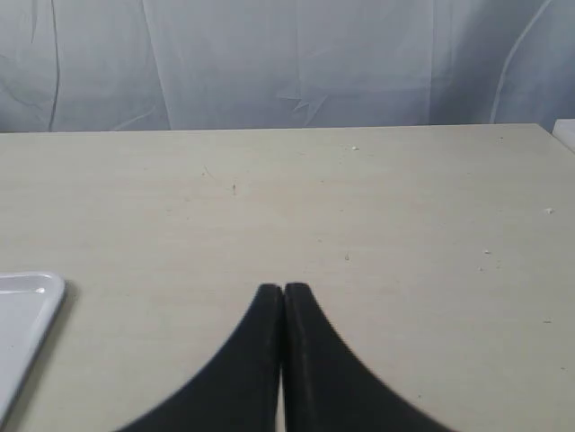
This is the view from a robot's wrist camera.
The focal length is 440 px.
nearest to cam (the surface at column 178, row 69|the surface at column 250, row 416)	The surface at column 250, row 416.
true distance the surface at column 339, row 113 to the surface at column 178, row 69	289 mm.
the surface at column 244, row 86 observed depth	771 mm.
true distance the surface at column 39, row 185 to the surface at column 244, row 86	364 mm.
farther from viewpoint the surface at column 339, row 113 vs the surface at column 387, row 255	The surface at column 339, row 113.
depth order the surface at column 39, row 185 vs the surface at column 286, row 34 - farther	The surface at column 286, row 34.
